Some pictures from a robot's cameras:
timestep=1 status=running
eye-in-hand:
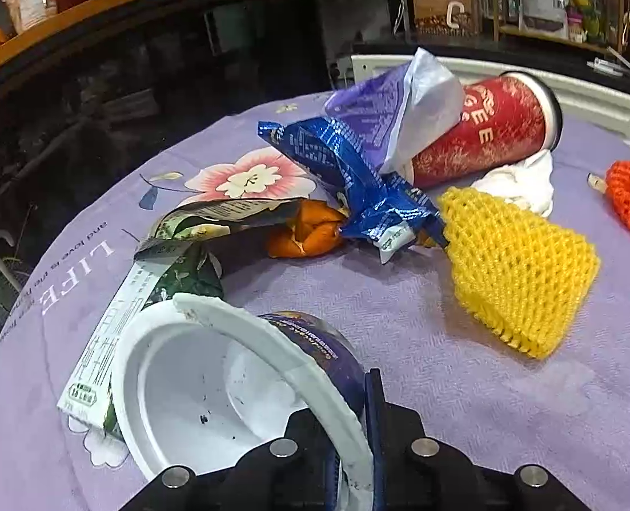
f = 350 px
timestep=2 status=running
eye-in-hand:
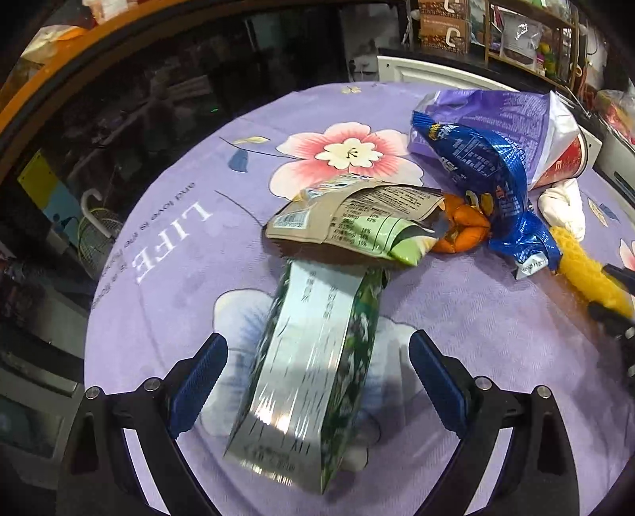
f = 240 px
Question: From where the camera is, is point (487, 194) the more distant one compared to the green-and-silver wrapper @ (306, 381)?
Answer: yes

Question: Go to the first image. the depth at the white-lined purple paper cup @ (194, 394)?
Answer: Measured from the camera, the white-lined purple paper cup @ (194, 394) is 0.121 m away.

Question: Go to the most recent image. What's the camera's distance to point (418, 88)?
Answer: In camera coordinates, point (418, 88) has a depth of 0.332 m.

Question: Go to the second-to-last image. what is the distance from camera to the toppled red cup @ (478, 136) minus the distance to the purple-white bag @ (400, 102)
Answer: The toppled red cup @ (478, 136) is farther from the camera than the purple-white bag @ (400, 102) by 0.036 m.

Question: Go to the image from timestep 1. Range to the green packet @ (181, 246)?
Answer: In camera coordinates, the green packet @ (181, 246) has a depth of 0.188 m.

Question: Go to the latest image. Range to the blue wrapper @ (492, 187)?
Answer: Looking through the camera, the blue wrapper @ (492, 187) is about 0.118 m away.

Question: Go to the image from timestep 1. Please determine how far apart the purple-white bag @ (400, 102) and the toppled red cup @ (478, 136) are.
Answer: The direct distance between the purple-white bag @ (400, 102) and the toppled red cup @ (478, 136) works out to 0.078 m.

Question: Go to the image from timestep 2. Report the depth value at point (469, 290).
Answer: The distance between the lens and point (469, 290) is 0.138 m.

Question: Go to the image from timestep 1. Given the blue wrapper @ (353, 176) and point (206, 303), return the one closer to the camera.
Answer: Weighing the blue wrapper @ (353, 176) against point (206, 303) for camera distance, the nearer is point (206, 303).

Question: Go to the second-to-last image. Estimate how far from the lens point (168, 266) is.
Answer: The distance from the camera to point (168, 266) comes out to 0.177 m.

